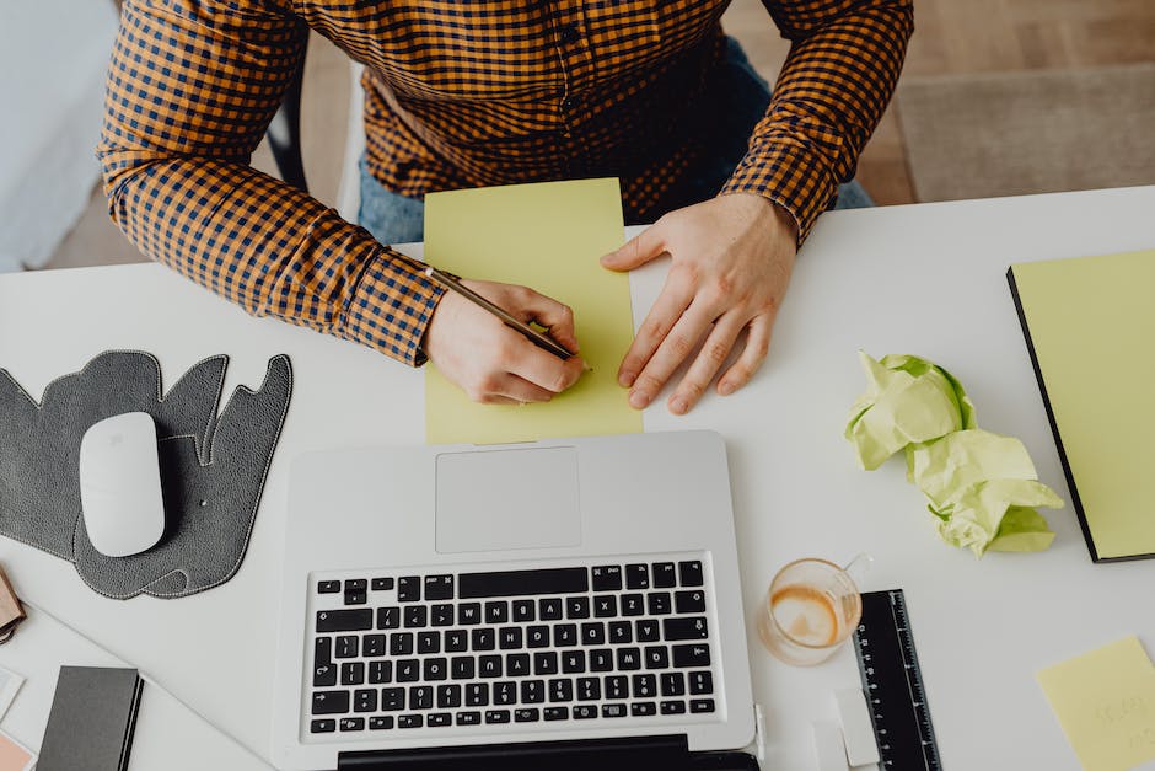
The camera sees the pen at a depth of 811 mm.
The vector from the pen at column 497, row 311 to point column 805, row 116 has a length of 296 mm.
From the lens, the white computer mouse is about 827 mm away.
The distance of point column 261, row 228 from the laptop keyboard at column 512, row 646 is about 360 mm.
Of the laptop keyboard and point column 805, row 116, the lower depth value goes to the laptop keyboard.
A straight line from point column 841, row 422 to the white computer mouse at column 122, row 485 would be 521 mm long.
